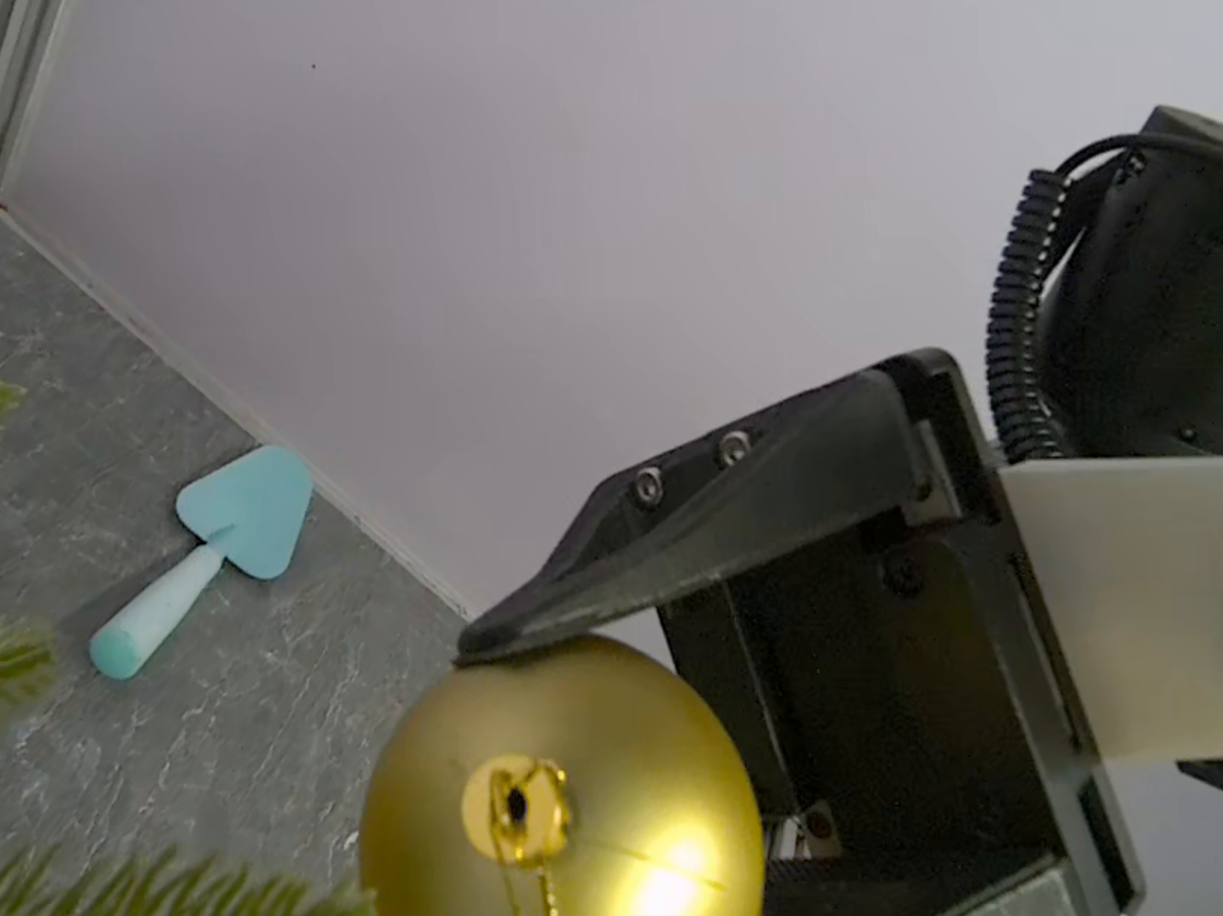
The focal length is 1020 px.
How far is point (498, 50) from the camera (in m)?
0.579
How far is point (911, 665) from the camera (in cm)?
17.1
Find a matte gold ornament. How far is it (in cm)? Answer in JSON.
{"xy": [557, 824], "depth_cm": 11.6}
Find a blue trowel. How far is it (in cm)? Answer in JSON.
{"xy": [243, 507], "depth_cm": 60.5}
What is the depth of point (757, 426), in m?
0.162
